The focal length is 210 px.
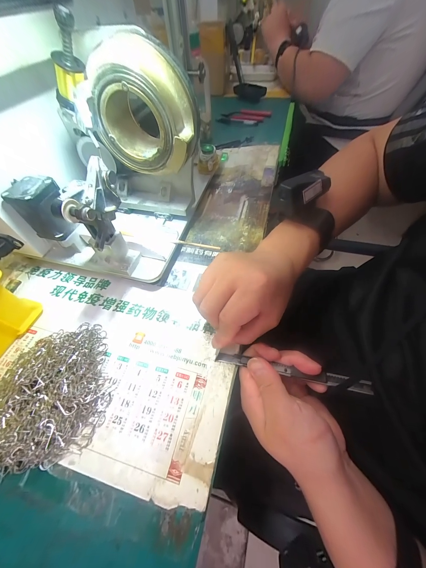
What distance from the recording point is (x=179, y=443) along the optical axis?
187 millimetres

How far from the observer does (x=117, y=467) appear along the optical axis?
0.594 feet

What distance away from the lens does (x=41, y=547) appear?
6.24 inches

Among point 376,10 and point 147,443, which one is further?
point 376,10

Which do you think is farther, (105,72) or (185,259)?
(185,259)

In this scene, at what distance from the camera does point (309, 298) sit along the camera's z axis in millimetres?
368

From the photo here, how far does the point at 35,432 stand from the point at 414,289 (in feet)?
1.27

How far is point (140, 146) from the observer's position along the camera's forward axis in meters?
0.26

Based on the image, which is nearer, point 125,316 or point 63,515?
point 63,515

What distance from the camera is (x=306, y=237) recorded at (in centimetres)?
24.9

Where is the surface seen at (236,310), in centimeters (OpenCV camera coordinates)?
(2.1, 2.3, 18.9)

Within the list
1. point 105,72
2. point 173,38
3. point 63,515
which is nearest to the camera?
point 63,515

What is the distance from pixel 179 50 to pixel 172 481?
0.52 meters

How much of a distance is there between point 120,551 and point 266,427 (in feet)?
0.45

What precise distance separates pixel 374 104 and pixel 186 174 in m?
0.77

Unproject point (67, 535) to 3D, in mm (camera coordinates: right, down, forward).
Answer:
(-109, 189, 161)

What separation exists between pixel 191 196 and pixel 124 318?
0.649 ft

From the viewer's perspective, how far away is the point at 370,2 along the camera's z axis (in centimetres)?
50.3

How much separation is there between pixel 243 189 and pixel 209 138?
226mm

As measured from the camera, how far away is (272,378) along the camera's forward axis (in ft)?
0.65

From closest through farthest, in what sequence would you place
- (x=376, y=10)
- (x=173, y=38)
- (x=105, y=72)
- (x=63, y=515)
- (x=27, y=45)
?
(x=63, y=515)
(x=105, y=72)
(x=27, y=45)
(x=173, y=38)
(x=376, y=10)

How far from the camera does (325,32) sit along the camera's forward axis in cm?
54.6

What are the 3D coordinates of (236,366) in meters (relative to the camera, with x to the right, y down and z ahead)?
(0.024, 0.085, 0.222)
